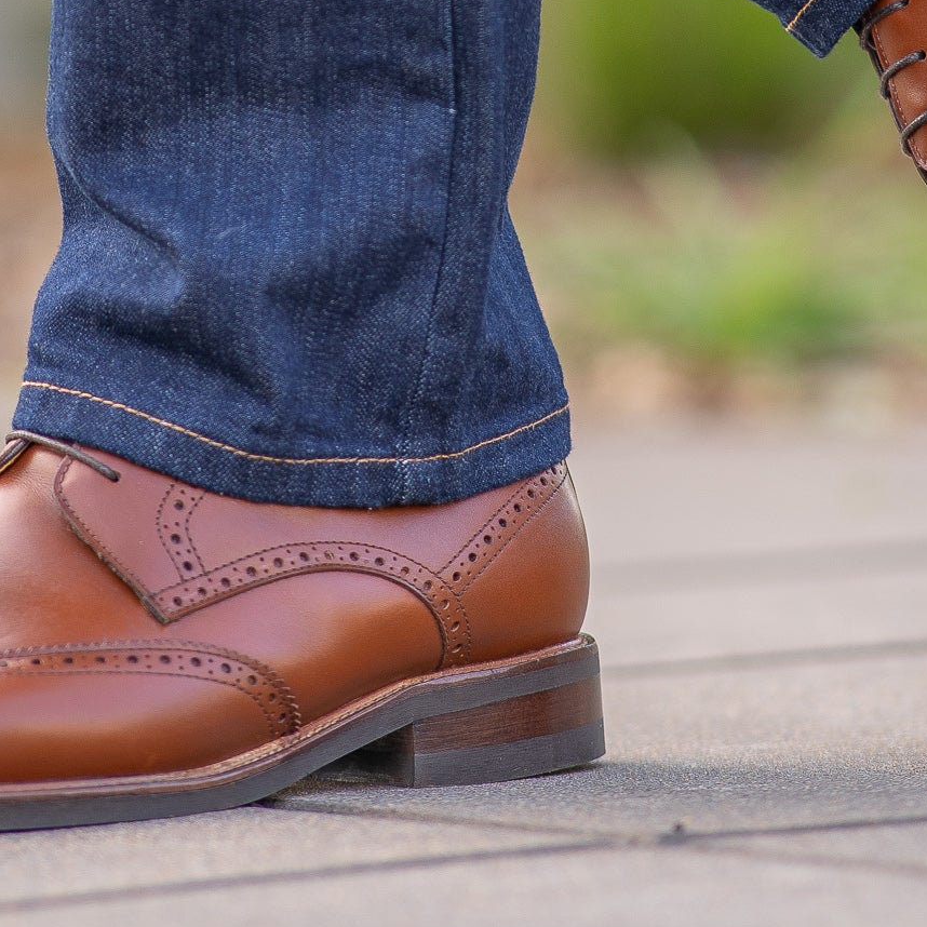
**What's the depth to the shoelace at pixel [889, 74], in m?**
Close to 1.27 m.

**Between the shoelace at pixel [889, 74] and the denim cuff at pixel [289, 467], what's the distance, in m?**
That's roughly 0.21 m.

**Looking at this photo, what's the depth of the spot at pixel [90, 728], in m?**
1.17 m from the camera.

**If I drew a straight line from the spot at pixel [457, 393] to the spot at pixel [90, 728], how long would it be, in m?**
Roughly 0.13 m.

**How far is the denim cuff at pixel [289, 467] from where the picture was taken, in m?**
Depth: 1.20 m.

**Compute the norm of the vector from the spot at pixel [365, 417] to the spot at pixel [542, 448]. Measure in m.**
Just about 0.06 m.

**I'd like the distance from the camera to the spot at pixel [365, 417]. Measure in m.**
The depth is 1.20 m.

